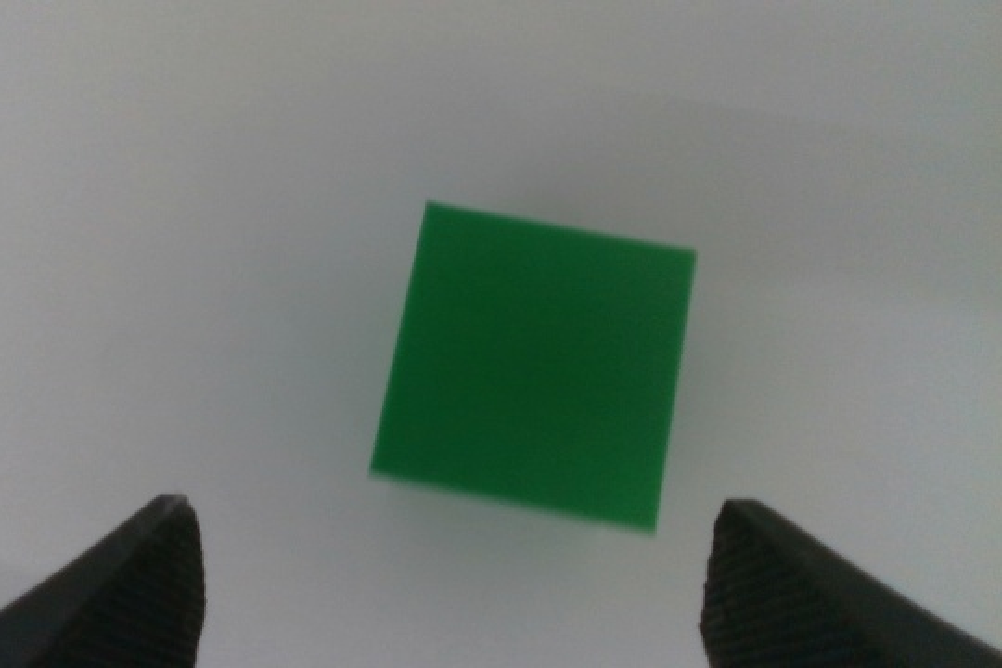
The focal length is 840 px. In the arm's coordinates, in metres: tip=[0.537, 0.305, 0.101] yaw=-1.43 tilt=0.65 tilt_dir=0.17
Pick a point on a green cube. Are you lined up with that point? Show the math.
Green cube: at (526, 420)
Going straight down, the gripper lands at: (443, 576)
Offset right in the image ≈ 0.015 m
Offset up in the image ≈ 0.027 m
Image right, in the arm's axes = (cos(yaw), sin(yaw)) = (cos(-1.43), sin(-1.43)) = (0.140, -0.990)
Image up, in the arm's axes = (-sin(yaw), cos(yaw)) = (0.990, 0.140)
Move = offset right × image right + offset up × image up = 0.015 × (0.140, -0.990) + 0.027 × (0.990, 0.140) = (0.029, -0.011) m
New position = tip + move = (0.537, 0.305) + (0.029, -0.011) = (0.566, 0.294) m
Length of the move = √(0.029² + (-0.011)²) = 0.031 m
Lined up (within 0.02 m)? 0.031 ≥ 0.02, so no
